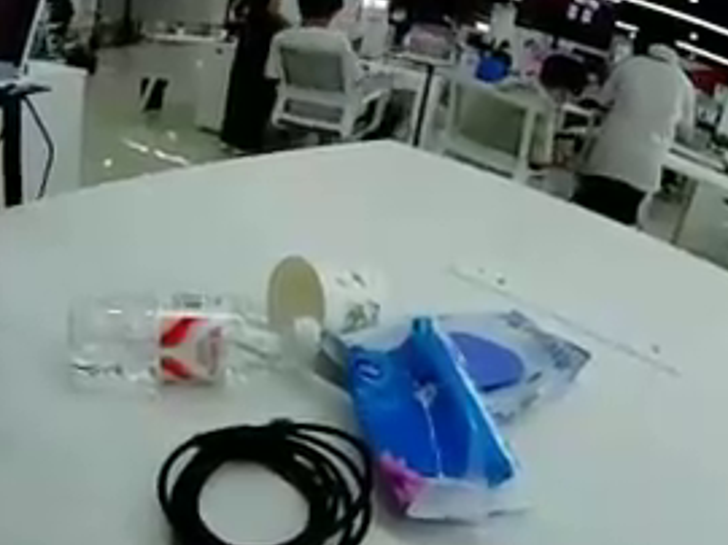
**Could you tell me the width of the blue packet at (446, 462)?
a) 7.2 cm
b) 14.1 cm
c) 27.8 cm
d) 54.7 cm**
a

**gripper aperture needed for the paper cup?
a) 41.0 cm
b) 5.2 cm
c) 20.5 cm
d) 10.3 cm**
b

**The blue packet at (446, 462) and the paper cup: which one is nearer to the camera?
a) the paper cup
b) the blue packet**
b

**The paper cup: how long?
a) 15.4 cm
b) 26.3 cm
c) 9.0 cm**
c

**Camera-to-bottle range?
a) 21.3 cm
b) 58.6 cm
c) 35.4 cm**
c

